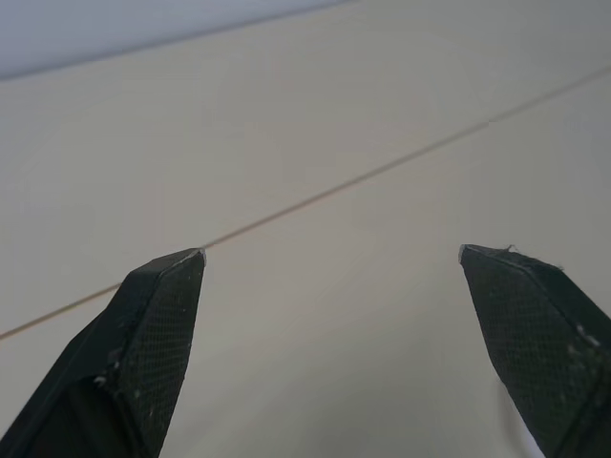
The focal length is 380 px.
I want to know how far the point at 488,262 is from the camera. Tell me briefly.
Maybe 8.7 centimeters.
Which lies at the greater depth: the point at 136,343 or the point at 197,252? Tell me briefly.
Looks like the point at 197,252.
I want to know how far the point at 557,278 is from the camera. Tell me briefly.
I'd estimate 7.0 centimeters.
